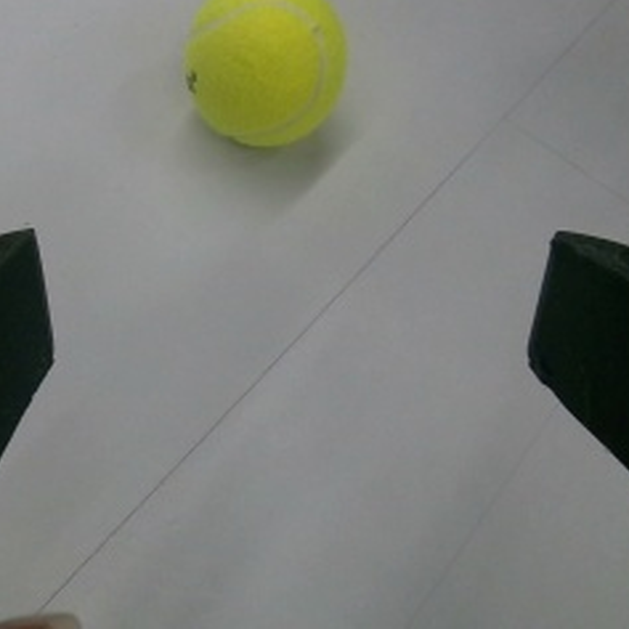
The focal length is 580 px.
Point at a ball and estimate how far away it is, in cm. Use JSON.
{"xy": [264, 65], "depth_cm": 20.9}
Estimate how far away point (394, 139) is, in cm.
26.9
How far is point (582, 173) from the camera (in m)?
0.27
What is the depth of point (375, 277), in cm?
23.7
